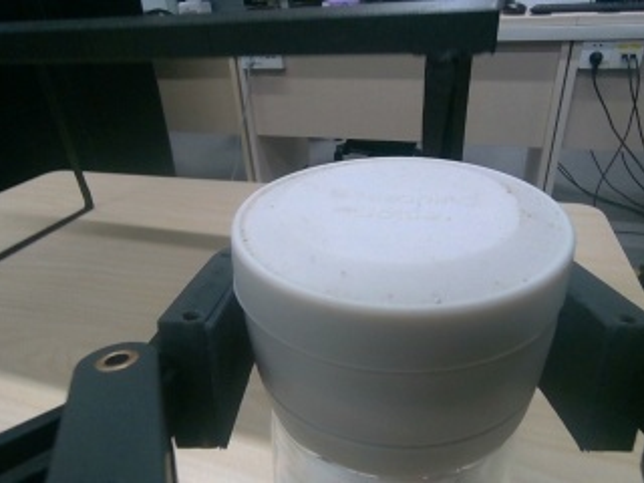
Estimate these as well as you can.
Query: How far is pixel (640, 250) from where the picture was taken?
Result: ~140.0 cm.
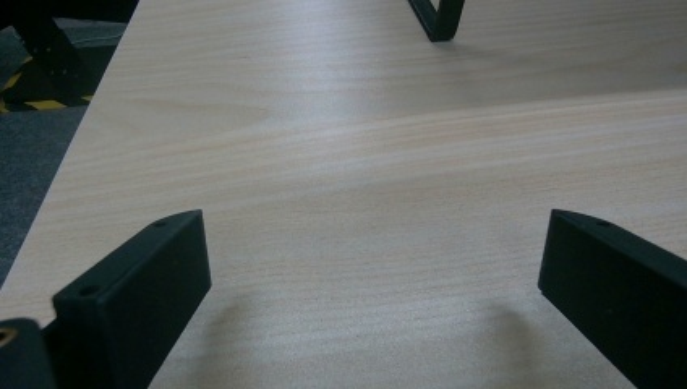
Query: How far is pixel (405, 166) from where the picture was taken?
Result: ~18.5 cm.
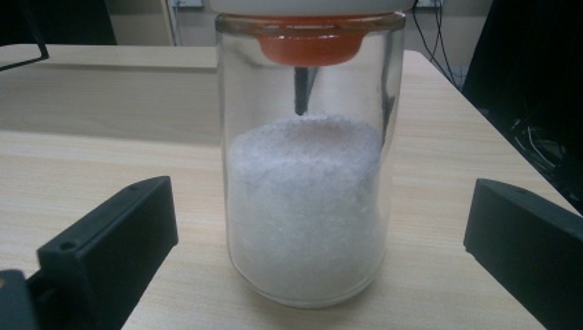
Query: How far is pixel (256, 278) from where the picture was taken?
Result: ~10.7 cm.
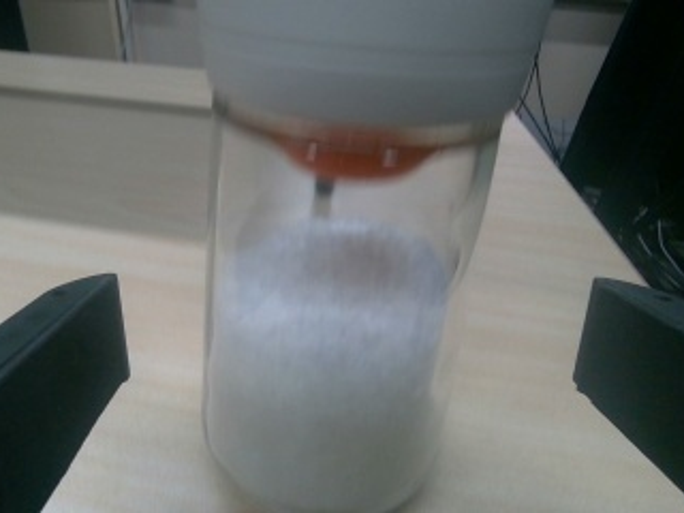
Query: How far is pixel (225, 334) from where the picture was taken?
Result: ~9.5 cm.
